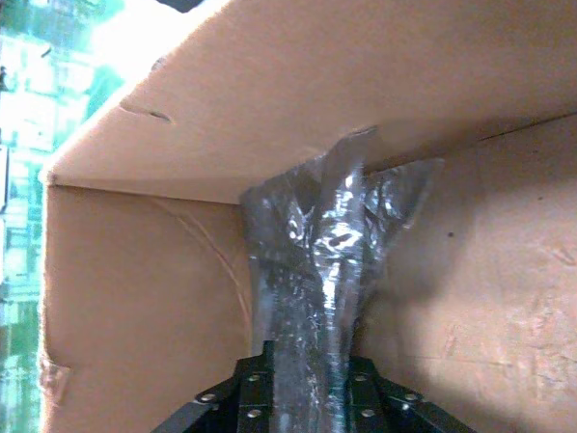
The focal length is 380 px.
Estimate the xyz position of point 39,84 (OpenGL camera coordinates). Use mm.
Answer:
(-2784, 1475, -4168)

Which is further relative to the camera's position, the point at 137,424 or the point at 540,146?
the point at 137,424

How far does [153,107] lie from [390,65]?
8.7cm

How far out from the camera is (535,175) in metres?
0.177

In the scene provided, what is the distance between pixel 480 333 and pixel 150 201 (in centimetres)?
21.1

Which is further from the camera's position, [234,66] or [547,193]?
[547,193]

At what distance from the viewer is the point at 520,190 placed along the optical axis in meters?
0.181

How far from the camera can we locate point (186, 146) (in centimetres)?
18.0

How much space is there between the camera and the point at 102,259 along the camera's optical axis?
8.81 inches

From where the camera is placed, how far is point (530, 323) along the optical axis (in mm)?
174

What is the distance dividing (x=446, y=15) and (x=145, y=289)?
0.216m

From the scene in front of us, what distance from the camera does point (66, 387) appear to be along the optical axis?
19.9 centimetres

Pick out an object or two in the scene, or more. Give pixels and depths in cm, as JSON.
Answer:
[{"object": "box", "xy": [155, 304], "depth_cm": 24.2}]

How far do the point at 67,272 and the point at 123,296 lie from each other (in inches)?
1.39

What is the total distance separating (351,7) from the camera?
9.8 cm

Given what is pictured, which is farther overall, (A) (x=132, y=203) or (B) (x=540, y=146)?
(A) (x=132, y=203)

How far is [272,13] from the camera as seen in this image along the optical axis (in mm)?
98

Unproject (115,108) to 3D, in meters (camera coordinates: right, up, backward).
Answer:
(-0.065, 0.041, -0.141)
